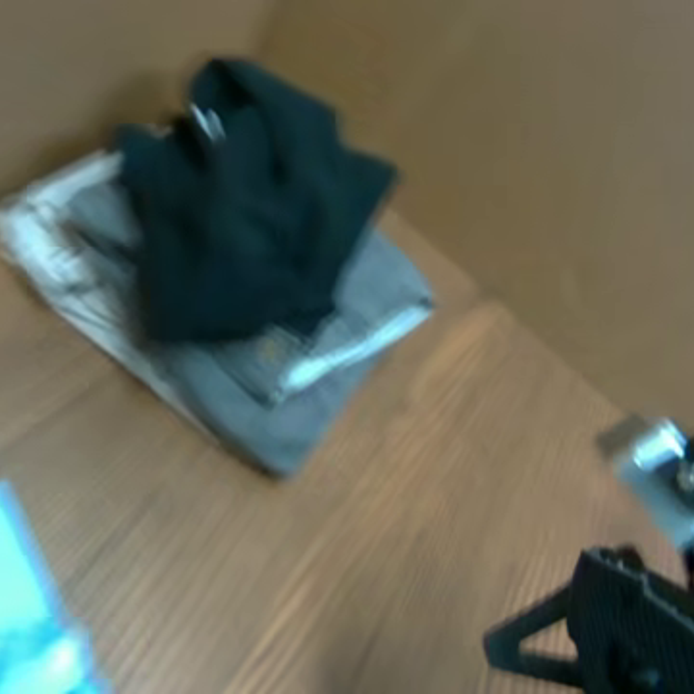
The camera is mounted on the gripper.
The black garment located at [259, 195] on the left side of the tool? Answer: yes
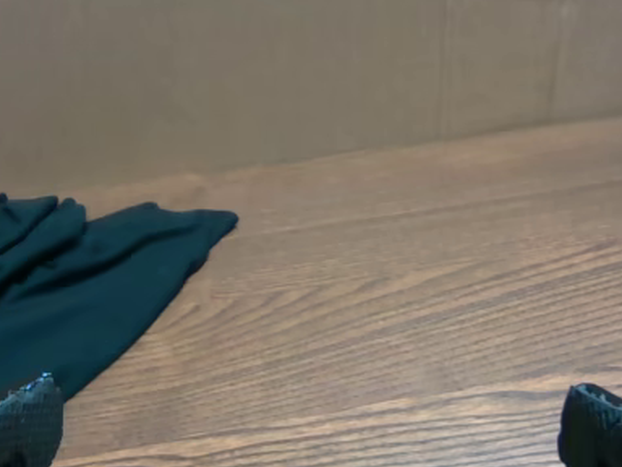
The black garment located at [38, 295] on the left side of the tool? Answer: yes
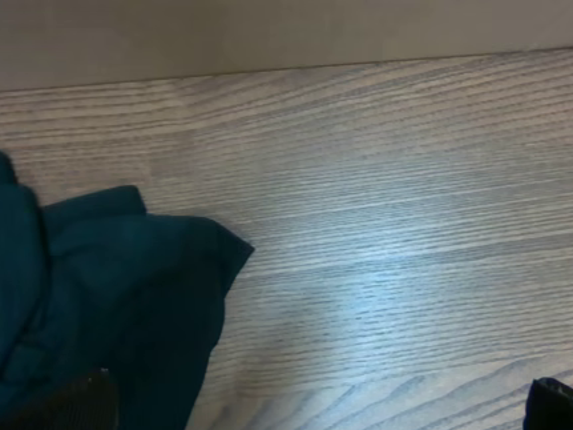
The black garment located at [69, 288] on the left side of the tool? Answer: yes
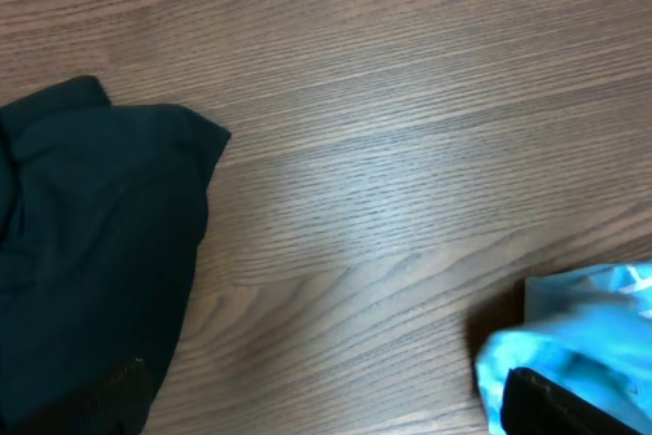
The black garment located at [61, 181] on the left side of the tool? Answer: yes
